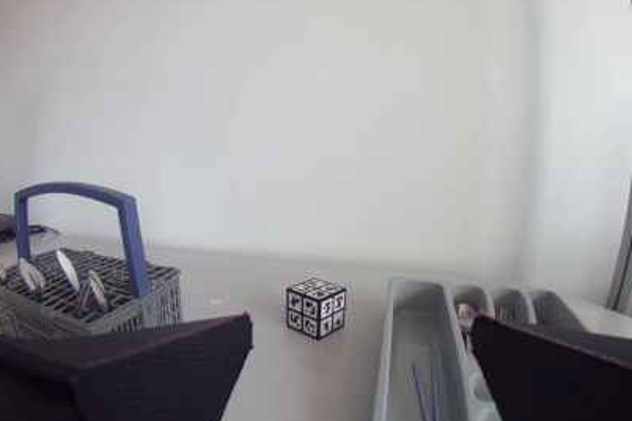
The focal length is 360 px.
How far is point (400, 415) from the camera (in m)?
0.32
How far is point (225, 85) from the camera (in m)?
0.74
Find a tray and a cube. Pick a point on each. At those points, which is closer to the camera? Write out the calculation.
Tray: pixel (398, 391), depth ≈ 36.4 cm
Cube: pixel (316, 307), depth ≈ 45.8 cm
Comparison: 36.4 < 45.8
Answer: tray
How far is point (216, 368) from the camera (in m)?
0.08
